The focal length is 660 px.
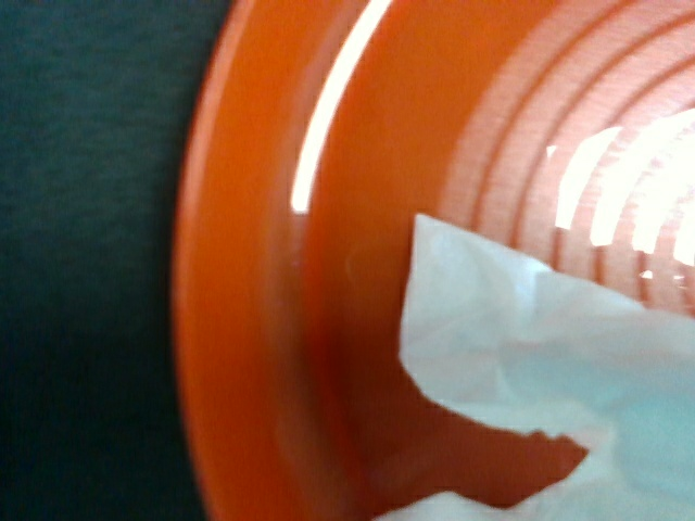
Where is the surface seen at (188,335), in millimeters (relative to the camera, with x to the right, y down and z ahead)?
(-22, 10, 91)

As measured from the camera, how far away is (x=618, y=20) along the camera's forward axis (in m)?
0.107

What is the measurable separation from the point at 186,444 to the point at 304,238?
0.129 feet

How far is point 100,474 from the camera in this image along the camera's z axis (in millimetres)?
109

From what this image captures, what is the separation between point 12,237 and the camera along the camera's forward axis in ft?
0.357

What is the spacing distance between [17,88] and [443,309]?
0.257 feet

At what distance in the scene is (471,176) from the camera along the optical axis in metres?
0.108

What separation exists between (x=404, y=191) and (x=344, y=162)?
0.011 m

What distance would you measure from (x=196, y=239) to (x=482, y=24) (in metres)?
0.058

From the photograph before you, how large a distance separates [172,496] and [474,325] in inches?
2.25

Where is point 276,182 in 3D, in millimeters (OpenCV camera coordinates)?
(-12, -12, 104)

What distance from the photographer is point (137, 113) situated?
10.9 cm

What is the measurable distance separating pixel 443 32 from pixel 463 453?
0.069 meters

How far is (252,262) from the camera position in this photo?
10.2cm

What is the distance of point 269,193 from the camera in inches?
4.08

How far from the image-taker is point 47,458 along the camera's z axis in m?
0.109

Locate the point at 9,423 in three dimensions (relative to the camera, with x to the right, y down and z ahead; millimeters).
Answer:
(-56, 27, 109)

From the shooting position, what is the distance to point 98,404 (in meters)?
0.109
